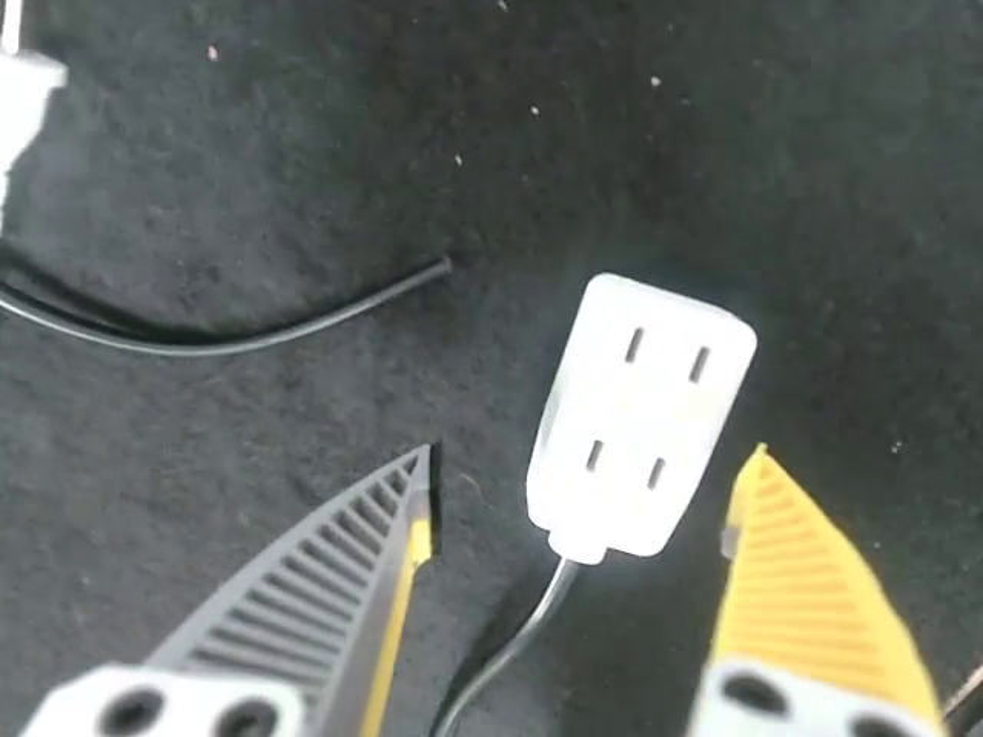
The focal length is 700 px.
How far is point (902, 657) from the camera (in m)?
0.085
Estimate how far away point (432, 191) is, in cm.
13.8
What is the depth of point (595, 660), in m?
0.164
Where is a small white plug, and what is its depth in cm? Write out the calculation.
Pixel: (656, 360)
Endpoints: (548, 398), (708, 457)
Size in pixels = sqrt((708 - 548)^2 + (457 - 398)^2) = 171 px
Actual size ≈ 3.2 cm
Depth = focal length * actual size / size in pixels = 700 * 3.2 / 171 = 13.1 cm
